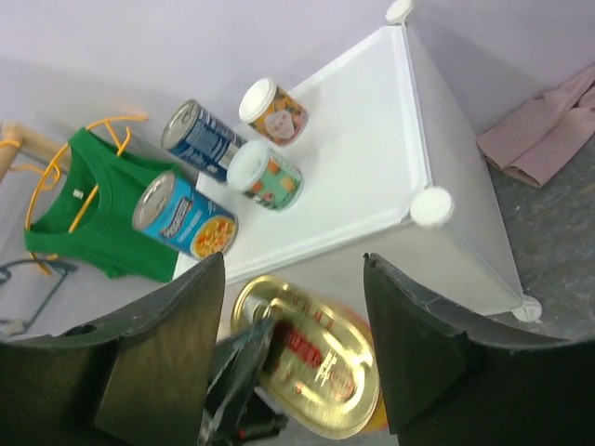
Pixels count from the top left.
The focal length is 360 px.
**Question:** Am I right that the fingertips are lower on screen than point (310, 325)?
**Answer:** no

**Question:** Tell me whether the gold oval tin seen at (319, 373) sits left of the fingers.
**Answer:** no

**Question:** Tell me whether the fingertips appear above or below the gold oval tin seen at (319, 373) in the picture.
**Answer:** above

